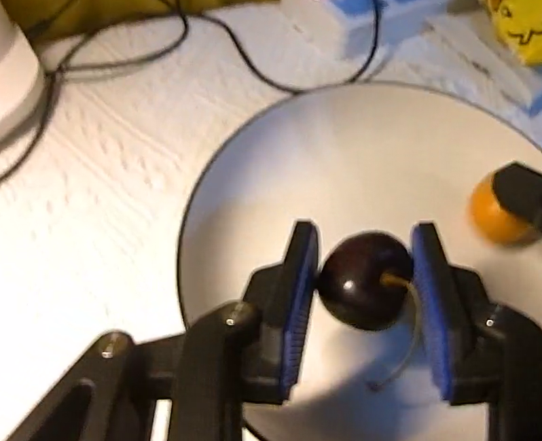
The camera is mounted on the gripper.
- the plate at (295,134) or the cherry at (364,289) in front: cherry
- nearer of the point at (374,167) and the point at (276,319): point at (276,319)
- lens-to-point at (172,269) distance (centimeters): 17
- the cherry at (364,289) → the plate at (295,134) length (centimeters): 10
- closer: the point at (411,130) or the point at (285,287): point at (285,287)
- the point at (227,211) distance from viewpoint (centimeters): 16
